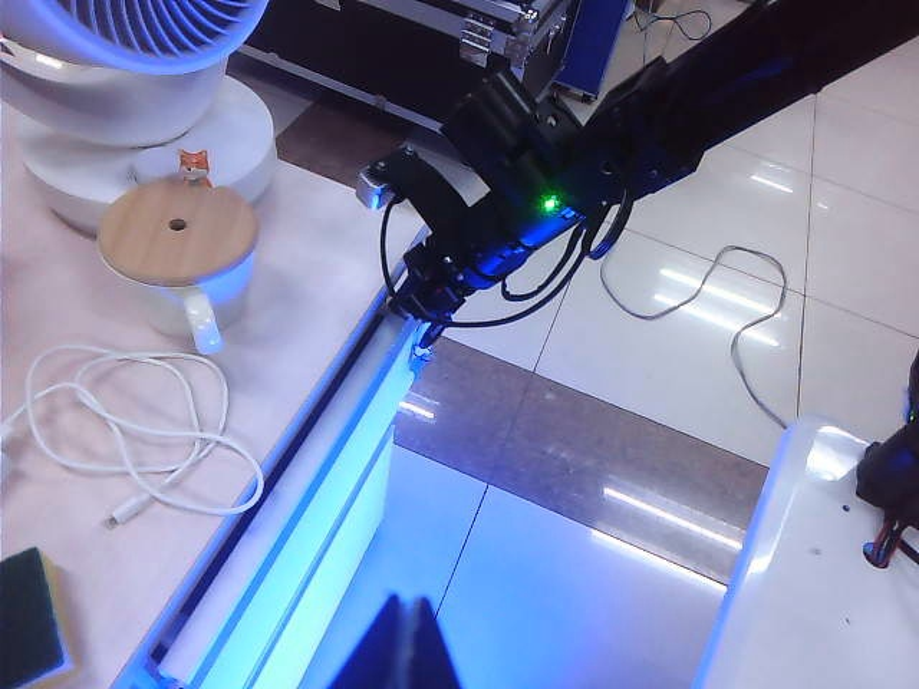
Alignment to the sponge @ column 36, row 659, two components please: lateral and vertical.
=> 8.5 inches to the left / 8.8 inches down.
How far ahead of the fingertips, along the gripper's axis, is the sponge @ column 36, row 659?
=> 5.8 inches.
